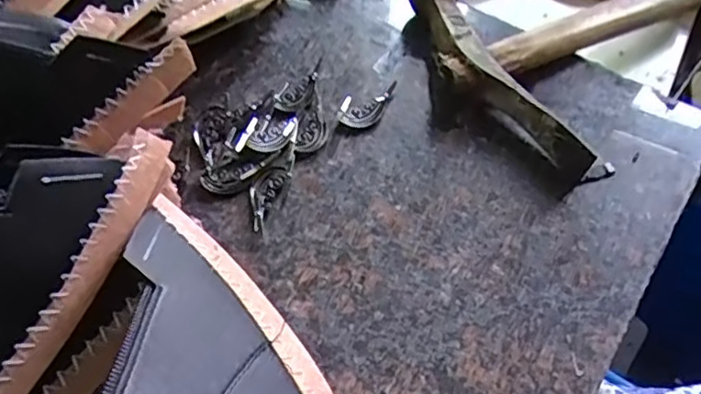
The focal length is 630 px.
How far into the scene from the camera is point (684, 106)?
350mm

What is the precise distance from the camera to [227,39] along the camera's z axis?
383mm

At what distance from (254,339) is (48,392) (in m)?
0.08

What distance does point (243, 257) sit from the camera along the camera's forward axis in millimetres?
304

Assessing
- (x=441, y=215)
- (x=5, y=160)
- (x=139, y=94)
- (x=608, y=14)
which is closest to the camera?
(x=5, y=160)

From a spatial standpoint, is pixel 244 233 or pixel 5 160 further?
pixel 244 233

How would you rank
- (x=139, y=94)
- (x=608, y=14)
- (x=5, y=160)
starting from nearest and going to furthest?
(x=5, y=160), (x=139, y=94), (x=608, y=14)

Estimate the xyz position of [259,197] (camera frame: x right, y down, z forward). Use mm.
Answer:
(-46, 0, 319)

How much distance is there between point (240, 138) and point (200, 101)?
1.58 inches

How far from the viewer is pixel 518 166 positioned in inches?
13.32

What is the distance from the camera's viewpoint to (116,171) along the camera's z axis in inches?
9.72

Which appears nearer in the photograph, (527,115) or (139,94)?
(139,94)

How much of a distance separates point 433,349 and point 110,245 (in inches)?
5.67

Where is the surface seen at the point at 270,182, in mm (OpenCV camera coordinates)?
(-41, -7, 324)

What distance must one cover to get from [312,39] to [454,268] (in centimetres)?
17.1

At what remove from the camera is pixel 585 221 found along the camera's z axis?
0.32m

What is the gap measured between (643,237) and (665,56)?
173 millimetres

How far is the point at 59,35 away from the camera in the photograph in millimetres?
298

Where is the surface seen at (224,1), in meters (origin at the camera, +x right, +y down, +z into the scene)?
(-0.073, -0.113, 0.364)

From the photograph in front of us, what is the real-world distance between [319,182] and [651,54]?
0.25 meters

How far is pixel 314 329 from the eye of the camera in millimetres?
286

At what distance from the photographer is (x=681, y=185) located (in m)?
0.33

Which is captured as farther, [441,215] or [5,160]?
[441,215]
